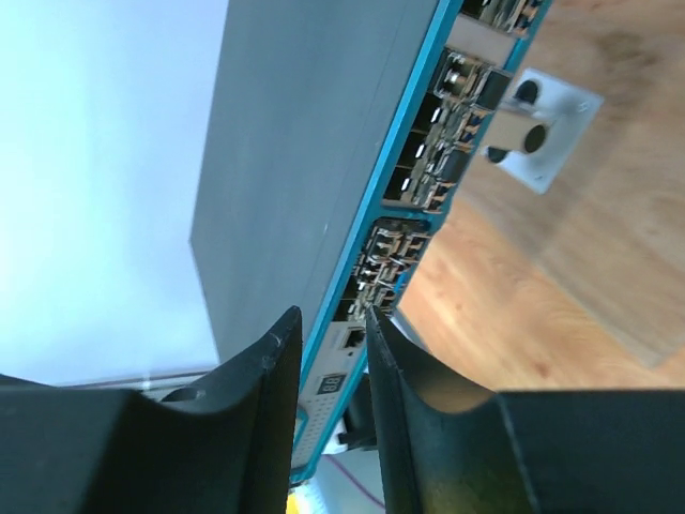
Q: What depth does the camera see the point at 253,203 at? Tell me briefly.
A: Approximately 11.0 inches.
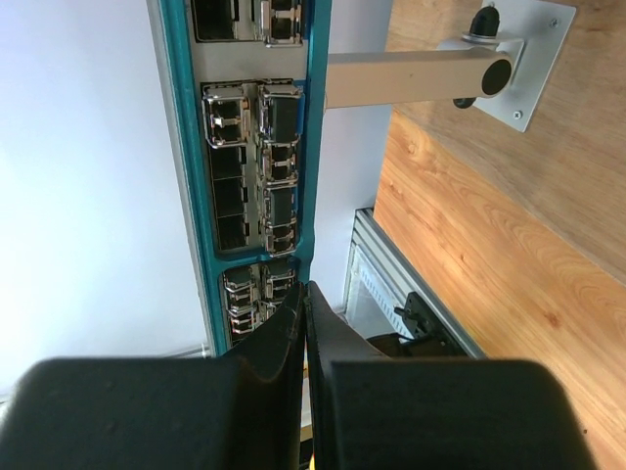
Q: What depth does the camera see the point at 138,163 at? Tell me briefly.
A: Approximately 21.7 inches.
